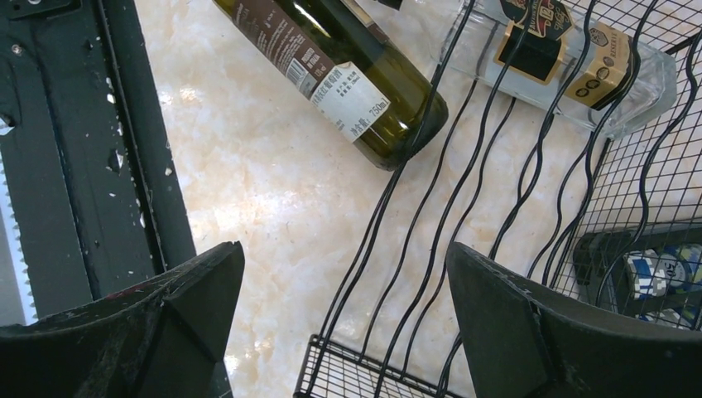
**What displacement of the brown label at pixel (264, 22), in camera-frame left/right, up/down and forward/back, would make it coincide with the rack at pixel (339, 368)?
Options: left by 49 mm, down by 282 mm, forward by 97 mm | right by 49 mm, down by 282 mm, forward by 97 mm | left by 49 mm, up by 282 mm, forward by 97 mm | right by 49 mm, up by 282 mm, forward by 97 mm**
right by 49 mm, down by 282 mm, forward by 97 mm

**Relative to where the bottle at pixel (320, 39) is in the frame, is the rack at pixel (339, 368) up or down?
Options: down | up**
down

**Seen in this image, does the gripper lie left or right of the bottle?
Options: right | left**
right

